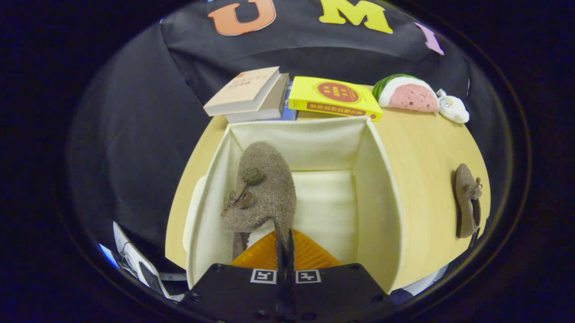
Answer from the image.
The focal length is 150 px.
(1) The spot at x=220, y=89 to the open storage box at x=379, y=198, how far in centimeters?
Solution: Somewhere around 88 cm.
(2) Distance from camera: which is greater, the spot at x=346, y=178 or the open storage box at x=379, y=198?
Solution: I'd go with the spot at x=346, y=178.
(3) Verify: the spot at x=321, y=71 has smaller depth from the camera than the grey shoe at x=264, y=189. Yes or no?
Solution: no
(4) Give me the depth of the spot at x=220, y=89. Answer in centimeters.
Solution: I'd estimate 68 cm.
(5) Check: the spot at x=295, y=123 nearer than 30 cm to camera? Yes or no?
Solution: yes
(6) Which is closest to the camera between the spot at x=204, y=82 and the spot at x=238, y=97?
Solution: Pretty sure it's the spot at x=238, y=97.
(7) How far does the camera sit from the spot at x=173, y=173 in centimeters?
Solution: Maybe 66 cm.
